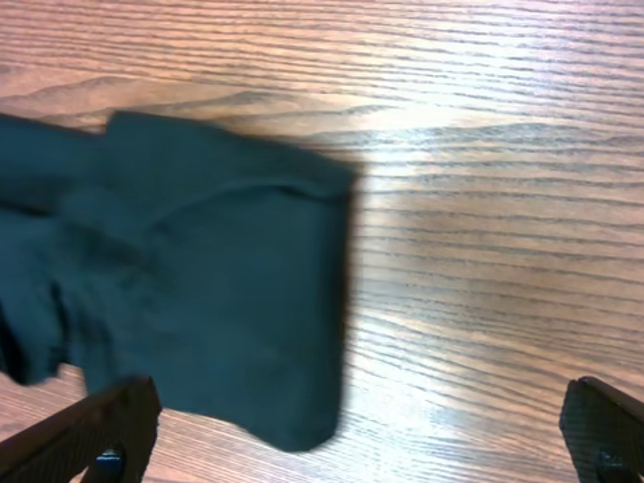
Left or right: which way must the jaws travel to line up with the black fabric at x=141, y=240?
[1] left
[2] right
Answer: 1
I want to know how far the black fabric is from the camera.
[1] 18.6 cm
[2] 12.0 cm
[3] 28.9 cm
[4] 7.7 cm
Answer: 3
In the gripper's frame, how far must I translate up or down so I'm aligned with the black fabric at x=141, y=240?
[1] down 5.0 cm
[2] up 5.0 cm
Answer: 1
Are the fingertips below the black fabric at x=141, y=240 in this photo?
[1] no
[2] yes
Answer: 2
